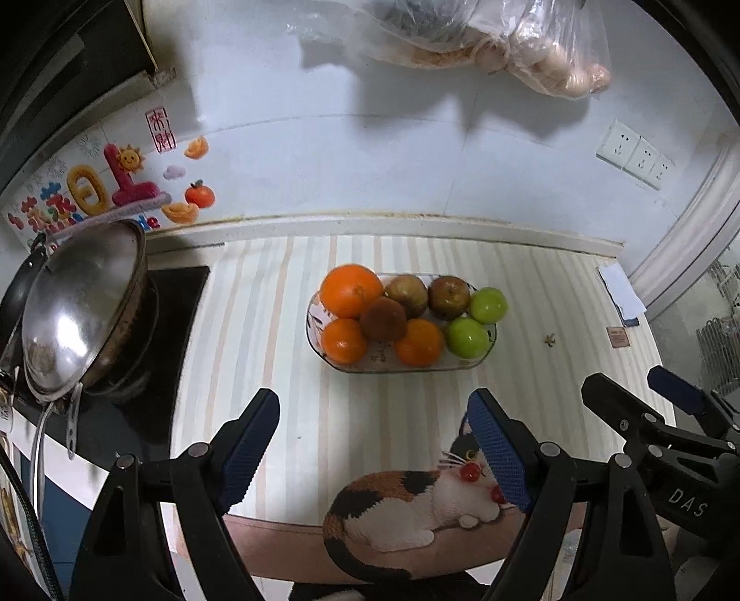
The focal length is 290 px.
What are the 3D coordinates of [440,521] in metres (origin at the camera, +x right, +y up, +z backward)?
(0.085, -0.259, -0.278)

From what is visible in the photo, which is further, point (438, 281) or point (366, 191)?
point (366, 191)

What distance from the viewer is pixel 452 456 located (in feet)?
1.062

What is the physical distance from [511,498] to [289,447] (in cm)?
31.5

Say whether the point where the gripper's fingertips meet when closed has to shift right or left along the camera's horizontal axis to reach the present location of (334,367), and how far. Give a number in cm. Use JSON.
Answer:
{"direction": "left", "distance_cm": 4.7}

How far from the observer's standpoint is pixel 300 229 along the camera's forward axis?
1.595 ft

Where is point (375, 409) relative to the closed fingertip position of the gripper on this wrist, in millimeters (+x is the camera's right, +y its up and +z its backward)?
(5, -89, -223)

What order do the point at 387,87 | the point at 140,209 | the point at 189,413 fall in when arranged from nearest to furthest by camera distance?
the point at 387,87
the point at 189,413
the point at 140,209

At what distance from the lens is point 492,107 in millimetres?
297

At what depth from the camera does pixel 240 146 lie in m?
0.338

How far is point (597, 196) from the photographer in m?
0.408

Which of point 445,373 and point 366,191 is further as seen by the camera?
point 366,191

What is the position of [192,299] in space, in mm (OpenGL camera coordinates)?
(-311, 26, -419)

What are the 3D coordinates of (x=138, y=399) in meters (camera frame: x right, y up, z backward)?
(-0.370, -0.135, -0.319)

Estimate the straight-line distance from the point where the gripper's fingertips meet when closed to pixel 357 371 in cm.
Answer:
22.7

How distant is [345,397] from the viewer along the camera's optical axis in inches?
14.17

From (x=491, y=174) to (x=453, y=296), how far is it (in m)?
0.231

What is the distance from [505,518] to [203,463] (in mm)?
387

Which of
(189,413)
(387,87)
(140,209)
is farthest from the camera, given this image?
(140,209)

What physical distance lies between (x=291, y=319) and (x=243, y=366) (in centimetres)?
10.1

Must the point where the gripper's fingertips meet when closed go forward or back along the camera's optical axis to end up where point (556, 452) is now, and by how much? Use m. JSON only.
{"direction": "back", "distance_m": 0.064}

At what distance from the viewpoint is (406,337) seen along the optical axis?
347 millimetres

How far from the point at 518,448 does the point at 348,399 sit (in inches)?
11.98

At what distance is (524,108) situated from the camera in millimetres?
287

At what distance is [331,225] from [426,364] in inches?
11.65

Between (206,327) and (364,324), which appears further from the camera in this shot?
(206,327)

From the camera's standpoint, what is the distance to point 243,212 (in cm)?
45.3
